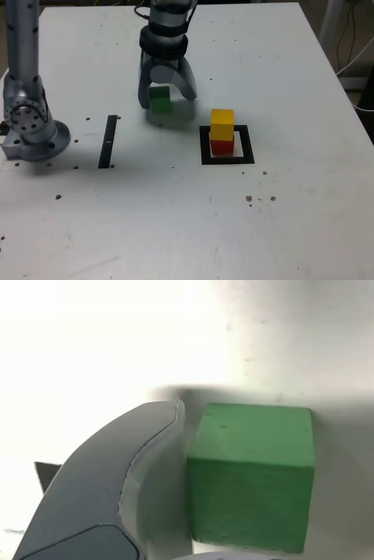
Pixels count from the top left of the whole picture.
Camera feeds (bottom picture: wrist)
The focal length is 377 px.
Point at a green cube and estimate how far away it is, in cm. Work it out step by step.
Location: (250, 476)
Endpoints: (187, 473), (313, 481)
Size in pixels = √((313 - 187)² + (481 - 473)²) = 126 px
True size ≈ 3.9 cm
Depth = focal length × true size / size in pixels = 377 × 3.9 / 126 = 11.7 cm
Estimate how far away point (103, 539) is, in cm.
7.2
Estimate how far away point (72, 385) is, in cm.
16.5
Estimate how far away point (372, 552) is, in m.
0.174
